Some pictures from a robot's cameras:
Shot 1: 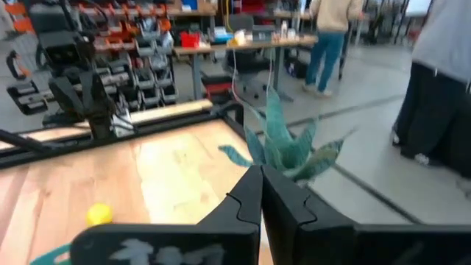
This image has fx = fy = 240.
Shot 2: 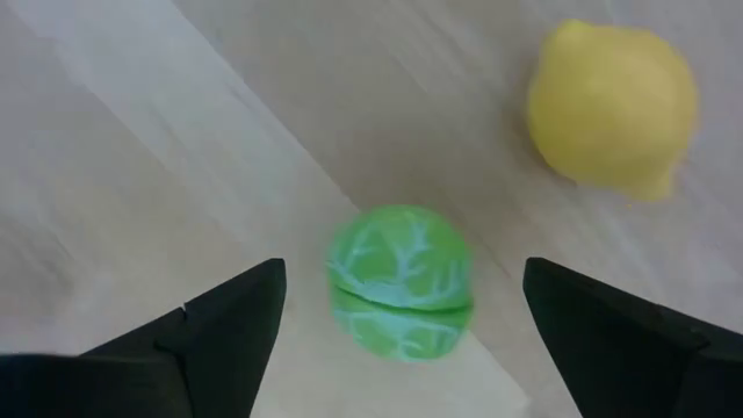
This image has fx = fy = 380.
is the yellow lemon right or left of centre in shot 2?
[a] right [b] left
a
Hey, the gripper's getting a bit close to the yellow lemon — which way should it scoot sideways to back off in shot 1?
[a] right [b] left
a
